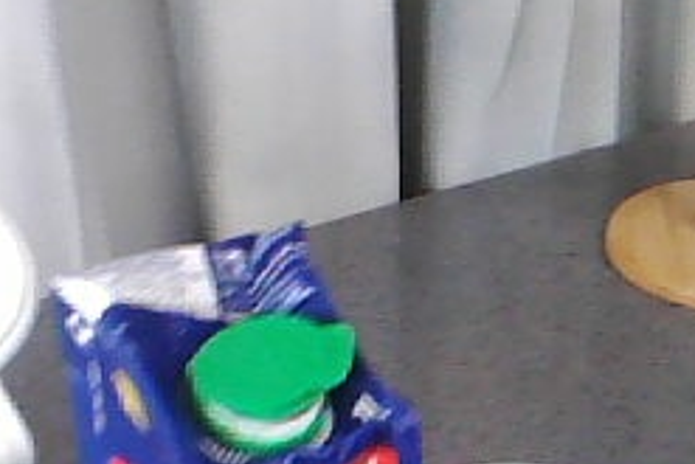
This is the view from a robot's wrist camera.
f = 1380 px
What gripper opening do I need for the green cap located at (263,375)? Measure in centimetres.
3.2 centimetres
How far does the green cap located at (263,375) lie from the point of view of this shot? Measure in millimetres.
290 millimetres
